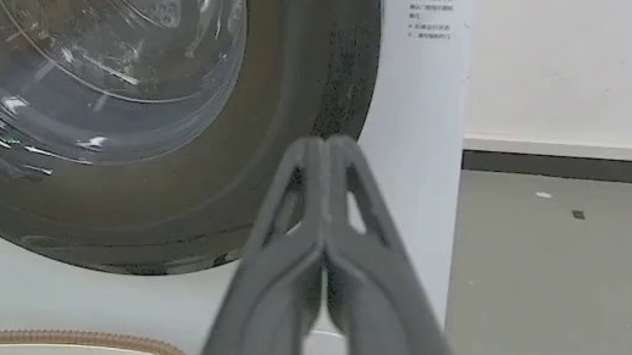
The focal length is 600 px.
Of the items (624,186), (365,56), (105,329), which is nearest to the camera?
(365,56)

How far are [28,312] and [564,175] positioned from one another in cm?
82.5

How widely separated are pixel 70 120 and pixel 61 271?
0.168 meters

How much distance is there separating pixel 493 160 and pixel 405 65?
0.646 metres

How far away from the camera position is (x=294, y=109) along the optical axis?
41.0 centimetres

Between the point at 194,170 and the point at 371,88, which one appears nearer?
the point at 371,88

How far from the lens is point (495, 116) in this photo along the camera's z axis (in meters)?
0.969

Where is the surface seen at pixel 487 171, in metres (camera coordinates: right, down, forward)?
(0.300, -0.011, 1.053)

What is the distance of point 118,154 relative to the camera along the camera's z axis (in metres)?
0.528

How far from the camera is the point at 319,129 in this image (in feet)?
1.338

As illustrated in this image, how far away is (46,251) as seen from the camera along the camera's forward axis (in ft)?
1.782

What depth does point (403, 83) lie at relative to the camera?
1.396 feet

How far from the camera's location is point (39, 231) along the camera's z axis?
0.530 meters

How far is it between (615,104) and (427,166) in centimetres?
60.4

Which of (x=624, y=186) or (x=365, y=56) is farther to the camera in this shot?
(x=624, y=186)

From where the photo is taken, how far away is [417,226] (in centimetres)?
49.6

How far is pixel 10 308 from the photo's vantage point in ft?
2.199

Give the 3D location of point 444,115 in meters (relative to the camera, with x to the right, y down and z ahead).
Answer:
(0.094, -0.045, 0.434)

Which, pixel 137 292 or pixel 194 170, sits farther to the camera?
pixel 137 292

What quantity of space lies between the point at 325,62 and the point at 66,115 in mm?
288

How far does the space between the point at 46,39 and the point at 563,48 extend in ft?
2.347

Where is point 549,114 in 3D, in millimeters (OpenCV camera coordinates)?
(372, -101, 949)

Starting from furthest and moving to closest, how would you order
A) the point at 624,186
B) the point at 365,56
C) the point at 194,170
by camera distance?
the point at 624,186 → the point at 194,170 → the point at 365,56
